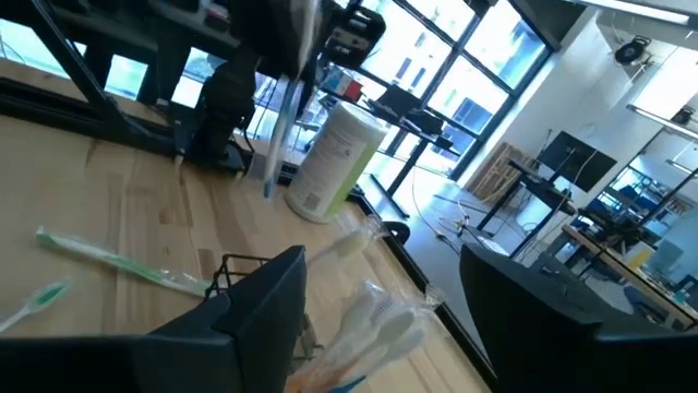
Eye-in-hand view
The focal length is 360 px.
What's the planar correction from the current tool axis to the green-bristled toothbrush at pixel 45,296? The sideways and vertical offset from the gripper's axis to the green-bristled toothbrush at pixel 45,296 is 275 millimetres to the left and 128 millimetres down.
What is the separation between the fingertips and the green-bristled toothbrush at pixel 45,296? The fingertips are 339 millimetres from the green-bristled toothbrush at pixel 45,296.
